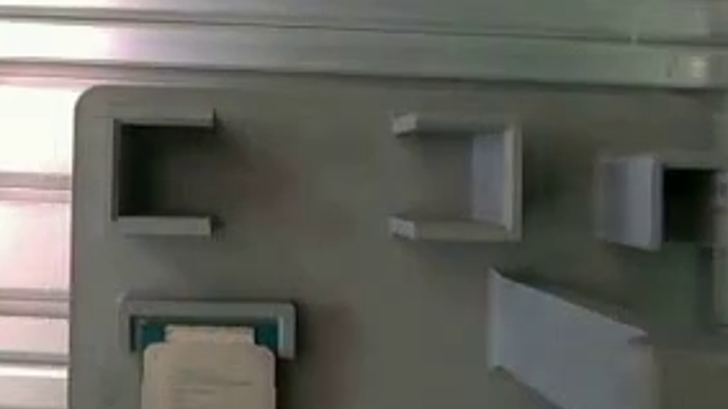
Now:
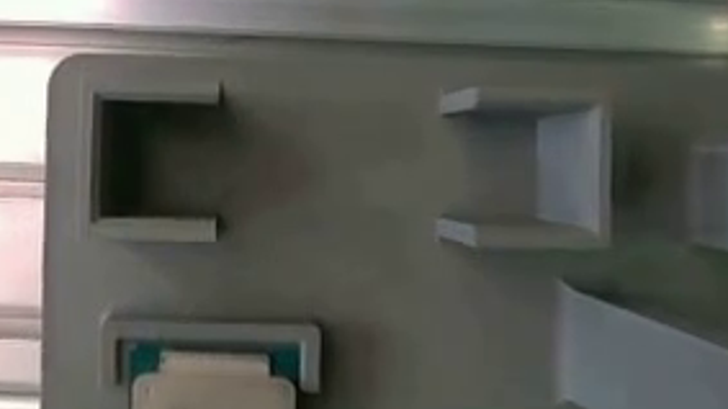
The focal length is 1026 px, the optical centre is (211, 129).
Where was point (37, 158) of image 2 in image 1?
[66, 169]
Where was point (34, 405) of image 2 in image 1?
[63, 371]
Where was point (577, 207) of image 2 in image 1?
[497, 208]
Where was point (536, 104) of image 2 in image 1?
[468, 125]
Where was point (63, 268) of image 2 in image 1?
[87, 259]
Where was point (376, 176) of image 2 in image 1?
[342, 184]
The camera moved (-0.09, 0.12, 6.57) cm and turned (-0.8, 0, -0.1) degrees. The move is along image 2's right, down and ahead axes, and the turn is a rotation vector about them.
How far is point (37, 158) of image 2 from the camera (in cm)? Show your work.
Match in image 1: (66, 169)
Lens distortion: small
Corrected for the turn = (66, 169) rotated by (0.8, 0, 0.1) degrees = (66, 154)
Disparity in x = 66 - 37 = 29 px
Pixels from centre = 66 - 211 = -145 px
Depth = (focal length * move right - pixels from centre * move ahead) / disparity = (1026 * (-0.09) - (-145) * 6.57) / 29 = (-92.34 - (-952.65)) / 29 = 860.31 / 29 = 29.7 cm
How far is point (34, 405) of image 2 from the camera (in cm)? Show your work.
Match in image 1: (63, 371)
Lens distortion: small
Corrected for the turn = (63, 371) rotated by (0.8, 0, 0.1) degrees = (63, 356)
Disparity in y = 356 - 405 = -49 px
Pixels from centre = 356 - 129 = 227 px
Depth = (focal length * move down - pixels from centre * move ahead) / disparity = (1026 * 0.12 - 227 * 6.57) / (-49) = (123.12 - 1491.39) / (-49) = -1368.27 / (-49) = 27.9 cm
